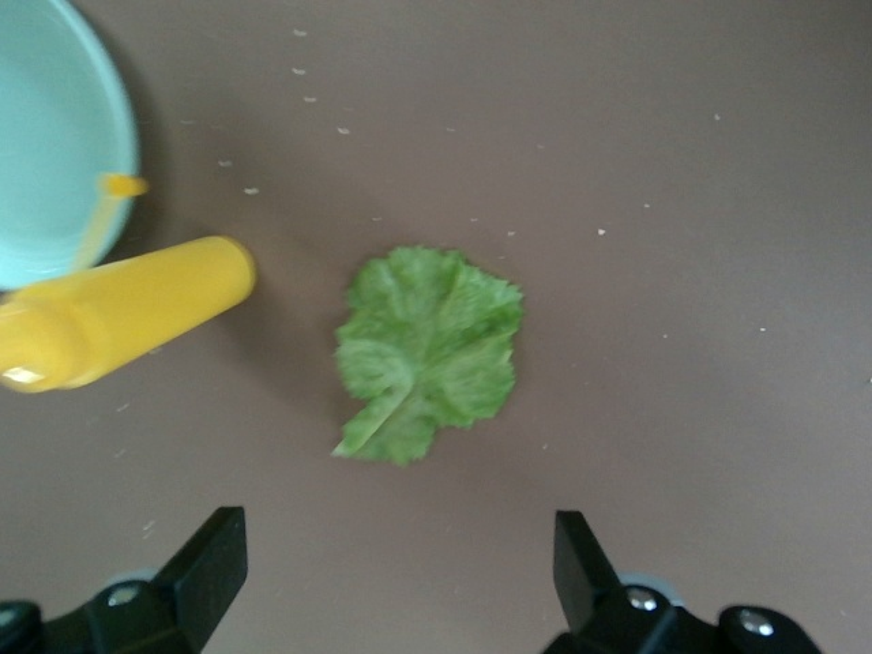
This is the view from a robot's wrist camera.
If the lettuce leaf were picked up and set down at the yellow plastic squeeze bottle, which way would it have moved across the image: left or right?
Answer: left
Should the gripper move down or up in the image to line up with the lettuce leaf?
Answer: up
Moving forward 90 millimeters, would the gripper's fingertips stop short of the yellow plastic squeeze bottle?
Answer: no
